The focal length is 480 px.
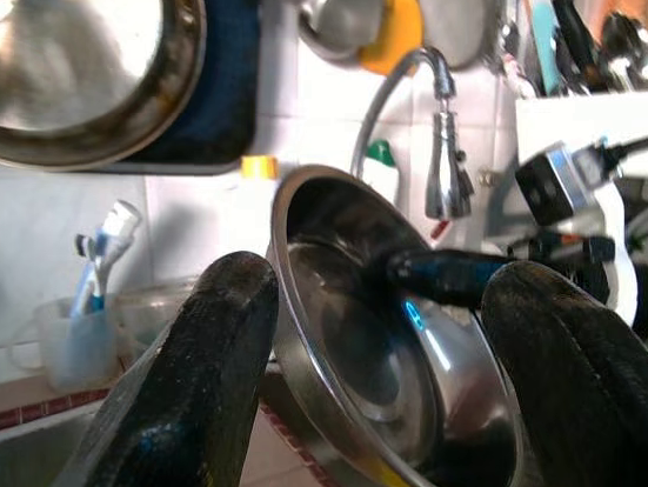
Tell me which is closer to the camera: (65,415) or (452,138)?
(65,415)

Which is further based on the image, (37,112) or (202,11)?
(202,11)

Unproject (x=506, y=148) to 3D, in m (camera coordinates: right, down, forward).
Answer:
(0.329, -0.172, 0.839)

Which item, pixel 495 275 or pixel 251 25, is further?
pixel 251 25

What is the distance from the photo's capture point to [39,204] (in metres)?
0.487

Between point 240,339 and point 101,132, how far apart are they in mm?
429

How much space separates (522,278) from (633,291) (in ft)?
0.582

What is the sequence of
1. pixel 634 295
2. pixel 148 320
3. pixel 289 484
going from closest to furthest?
pixel 634 295 < pixel 289 484 < pixel 148 320

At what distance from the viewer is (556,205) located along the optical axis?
0.783 ft

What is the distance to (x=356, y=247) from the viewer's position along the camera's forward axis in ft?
0.913

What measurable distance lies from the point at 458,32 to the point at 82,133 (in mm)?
536

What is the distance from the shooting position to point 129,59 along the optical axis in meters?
0.415

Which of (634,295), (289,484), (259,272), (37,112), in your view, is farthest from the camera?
(37,112)

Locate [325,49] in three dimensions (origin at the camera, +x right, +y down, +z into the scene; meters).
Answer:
(0.001, -0.242, 0.589)

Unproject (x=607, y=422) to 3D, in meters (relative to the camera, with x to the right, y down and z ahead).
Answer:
(0.037, 0.023, 0.060)

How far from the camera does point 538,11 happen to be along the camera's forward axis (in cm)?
62.3

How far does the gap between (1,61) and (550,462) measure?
468 millimetres

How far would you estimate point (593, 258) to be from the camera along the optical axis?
224mm

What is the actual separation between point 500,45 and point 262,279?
2.360 feet

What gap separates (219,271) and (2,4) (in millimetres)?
416

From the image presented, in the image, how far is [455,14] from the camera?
0.682m

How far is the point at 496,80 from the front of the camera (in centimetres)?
79.6

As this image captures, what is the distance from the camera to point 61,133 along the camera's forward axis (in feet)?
1.376
